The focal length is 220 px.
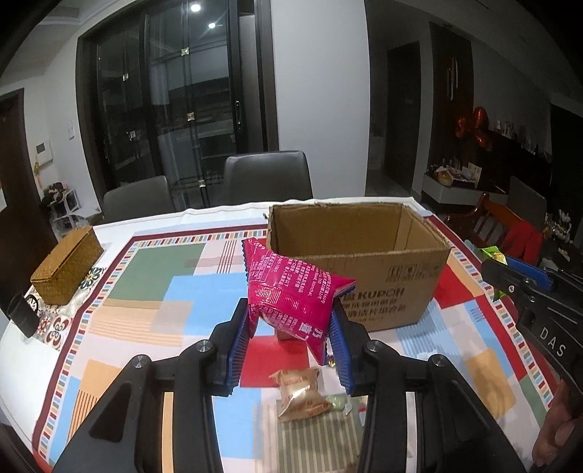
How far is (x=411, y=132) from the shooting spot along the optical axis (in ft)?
7.440

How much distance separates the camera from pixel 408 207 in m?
0.331

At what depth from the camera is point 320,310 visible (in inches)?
3.74

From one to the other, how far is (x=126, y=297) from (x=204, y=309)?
0.653 ft

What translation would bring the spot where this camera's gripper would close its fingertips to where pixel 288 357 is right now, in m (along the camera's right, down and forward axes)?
(0.000, 0.118, 0.157)

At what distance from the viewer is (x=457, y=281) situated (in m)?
0.372

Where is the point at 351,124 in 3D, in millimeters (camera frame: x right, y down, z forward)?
(387, -760, 1204)

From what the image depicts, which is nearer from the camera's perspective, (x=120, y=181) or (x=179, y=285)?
(x=179, y=285)

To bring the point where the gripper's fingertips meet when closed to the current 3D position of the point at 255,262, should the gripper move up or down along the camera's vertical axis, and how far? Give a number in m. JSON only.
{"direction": "up", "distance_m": 0.028}

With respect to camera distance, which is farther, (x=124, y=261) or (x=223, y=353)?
(x=124, y=261)

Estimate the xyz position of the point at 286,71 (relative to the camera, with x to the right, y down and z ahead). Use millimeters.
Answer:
(-11, -1013, 1001)

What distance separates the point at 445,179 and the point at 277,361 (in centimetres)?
233.8

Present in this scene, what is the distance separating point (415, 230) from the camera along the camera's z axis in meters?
0.314

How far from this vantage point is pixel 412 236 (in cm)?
32.5

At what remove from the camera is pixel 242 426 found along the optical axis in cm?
20.3

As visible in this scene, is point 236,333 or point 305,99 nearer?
point 236,333

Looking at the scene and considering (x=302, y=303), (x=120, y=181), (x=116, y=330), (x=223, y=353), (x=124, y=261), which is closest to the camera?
(x=223, y=353)

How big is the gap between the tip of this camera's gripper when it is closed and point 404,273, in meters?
0.172

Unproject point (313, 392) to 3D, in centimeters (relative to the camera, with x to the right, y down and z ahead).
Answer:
(2.7, 16.1, 21.0)

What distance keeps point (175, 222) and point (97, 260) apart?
0.950 ft

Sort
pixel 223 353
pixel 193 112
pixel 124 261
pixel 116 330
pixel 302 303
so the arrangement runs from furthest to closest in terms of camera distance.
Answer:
1. pixel 193 112
2. pixel 124 261
3. pixel 116 330
4. pixel 302 303
5. pixel 223 353

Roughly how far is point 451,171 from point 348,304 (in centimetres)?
242.2

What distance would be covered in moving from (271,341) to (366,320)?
0.459ft

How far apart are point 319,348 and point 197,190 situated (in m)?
1.671

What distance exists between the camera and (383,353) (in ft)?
0.219

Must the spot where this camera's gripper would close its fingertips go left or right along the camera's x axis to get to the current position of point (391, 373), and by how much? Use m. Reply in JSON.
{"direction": "right", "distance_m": 0.032}

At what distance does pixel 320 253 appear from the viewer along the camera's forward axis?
0.388 metres
